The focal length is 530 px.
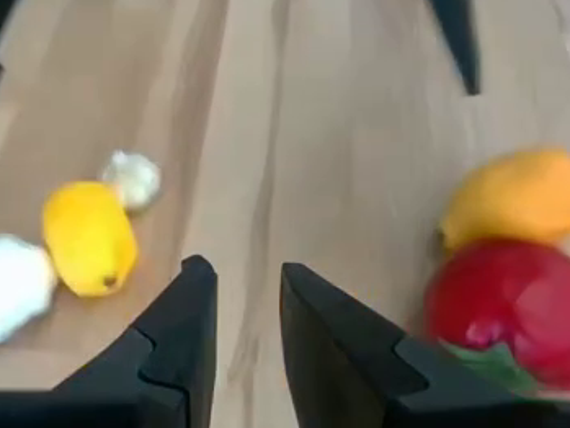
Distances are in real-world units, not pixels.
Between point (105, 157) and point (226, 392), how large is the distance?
0.553 ft

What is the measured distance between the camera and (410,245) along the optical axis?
0.997 feet

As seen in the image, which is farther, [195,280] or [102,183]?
[102,183]

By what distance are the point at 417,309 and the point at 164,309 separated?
8.86 inches

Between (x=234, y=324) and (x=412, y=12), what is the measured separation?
0.881ft

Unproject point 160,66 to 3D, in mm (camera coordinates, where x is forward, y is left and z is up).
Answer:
(375, 91, 108)

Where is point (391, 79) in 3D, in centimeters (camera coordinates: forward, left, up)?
(36.7, -7.0, 9.1)

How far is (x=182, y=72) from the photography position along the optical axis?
0.372 meters

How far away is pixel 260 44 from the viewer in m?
0.386

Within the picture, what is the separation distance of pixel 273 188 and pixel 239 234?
3.7 cm

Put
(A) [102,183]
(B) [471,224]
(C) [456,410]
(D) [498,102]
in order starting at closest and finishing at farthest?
(C) [456,410]
(B) [471,224]
(A) [102,183]
(D) [498,102]

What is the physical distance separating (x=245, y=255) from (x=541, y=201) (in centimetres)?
14.7

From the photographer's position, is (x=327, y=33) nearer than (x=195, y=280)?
No

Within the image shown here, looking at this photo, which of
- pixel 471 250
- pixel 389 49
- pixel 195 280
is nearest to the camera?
pixel 195 280

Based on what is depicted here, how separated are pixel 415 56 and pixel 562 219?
6.33 inches

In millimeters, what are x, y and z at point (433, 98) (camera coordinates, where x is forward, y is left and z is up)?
(358, -94, 75)

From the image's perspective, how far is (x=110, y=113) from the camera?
0.352 m

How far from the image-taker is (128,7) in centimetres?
41.0

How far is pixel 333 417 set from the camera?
0.081 meters

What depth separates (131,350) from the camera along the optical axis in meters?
0.066

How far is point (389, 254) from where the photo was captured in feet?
0.987

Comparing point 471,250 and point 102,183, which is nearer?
point 471,250

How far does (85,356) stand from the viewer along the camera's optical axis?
268 millimetres
